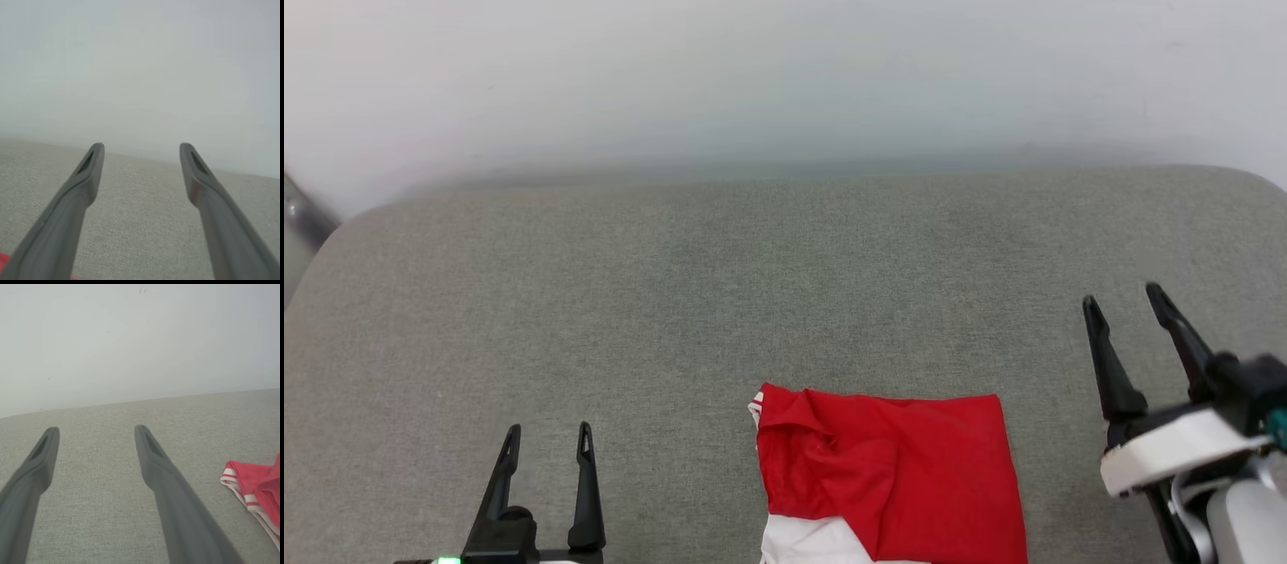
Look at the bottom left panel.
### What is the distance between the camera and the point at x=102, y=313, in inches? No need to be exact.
Roughly 20 inches from the viewpoint.

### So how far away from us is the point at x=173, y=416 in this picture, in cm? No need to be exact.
Roughly 39 centimeters from the viewpoint.

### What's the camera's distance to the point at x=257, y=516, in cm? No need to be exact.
Somewhere near 22 centimeters.

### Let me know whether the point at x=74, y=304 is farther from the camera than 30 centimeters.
yes

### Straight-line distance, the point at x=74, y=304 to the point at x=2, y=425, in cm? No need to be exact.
Roughly 38 centimeters.

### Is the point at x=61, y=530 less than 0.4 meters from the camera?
yes

